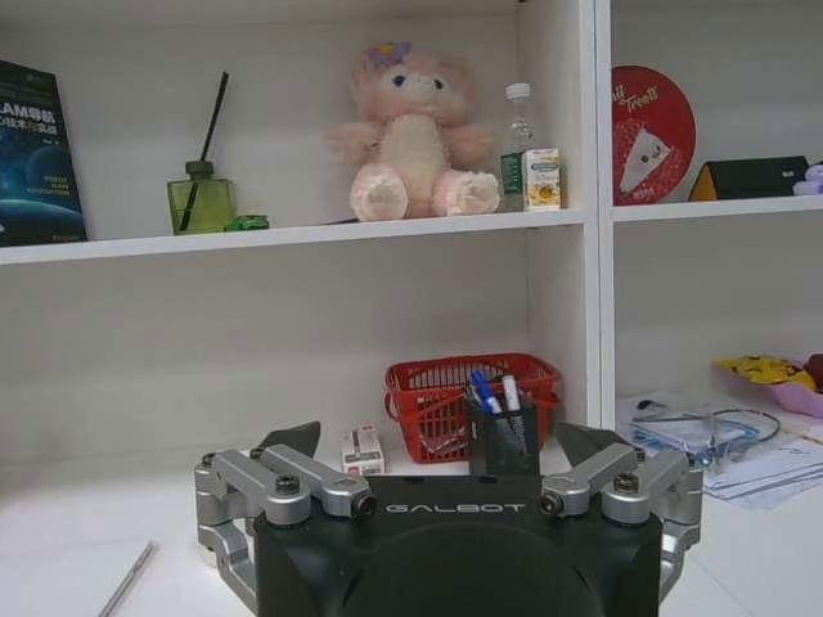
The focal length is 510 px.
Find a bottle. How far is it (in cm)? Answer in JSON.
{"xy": [201, 202], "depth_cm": 76.7}
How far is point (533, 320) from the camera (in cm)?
85.5
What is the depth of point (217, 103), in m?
0.764
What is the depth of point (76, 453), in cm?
84.1
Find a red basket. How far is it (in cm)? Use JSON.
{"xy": [425, 397], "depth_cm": 69.9}
